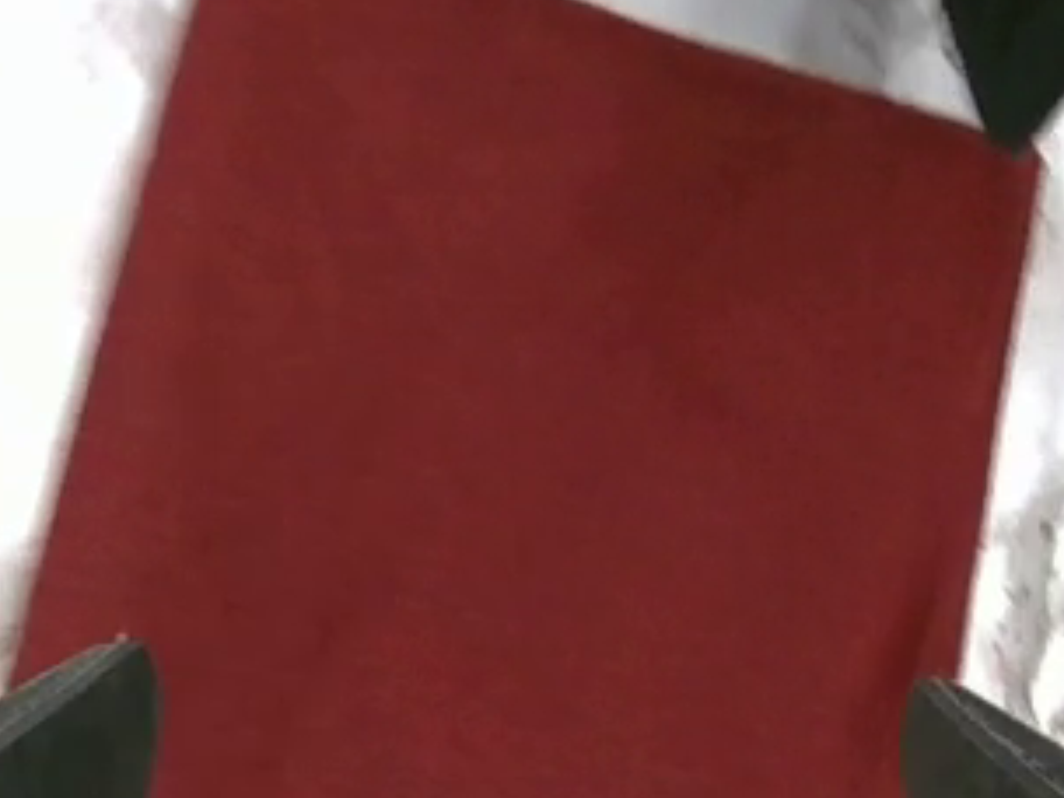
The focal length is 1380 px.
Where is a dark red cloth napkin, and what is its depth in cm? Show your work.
Position in the image: (530, 470)
Edge pixels: (97, 356), (986, 494)
Size in pixels = √((986 − 97)² + (494 − 356)²) = 900 px
Real size ≈ 24.6 cm
Depth = focal length × real size / size in pixels = 1380 × 24.6 / 900 = 37.7 cm
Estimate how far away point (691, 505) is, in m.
0.372
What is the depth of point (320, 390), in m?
0.351
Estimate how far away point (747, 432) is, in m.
0.378
